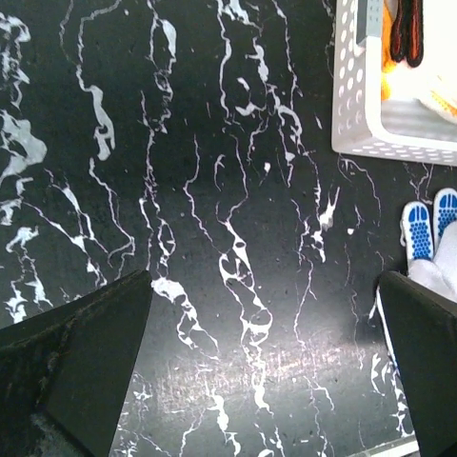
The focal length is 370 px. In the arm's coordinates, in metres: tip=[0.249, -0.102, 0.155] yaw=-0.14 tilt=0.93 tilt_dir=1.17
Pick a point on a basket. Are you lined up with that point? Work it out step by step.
Basket: pixel (355, 132)
Spot straight below the gripper: (206, 259)
Offset right in the image ≈ 0.097 m
Offset up in the image ≈ 0.091 m
Image right, in the arm's axes = (cos(yaw), sin(yaw)) = (cos(-0.14), sin(-0.14)) = (0.990, -0.140)
Image up, in the arm's axes = (-sin(yaw), cos(yaw)) = (0.140, 0.990)
Move = offset right × image right + offset up × image up = 0.097 × (0.990, -0.140) + 0.091 × (0.140, 0.990) = (0.109, 0.077) m
New position = tip + move = (0.249, -0.102) + (0.109, 0.077) = (0.358, -0.025) m
Distance to move = √(0.109² + 0.077²) = 0.133 m
Lined up (within 0.02 m)? 0.133 ≥ 0.02, so no
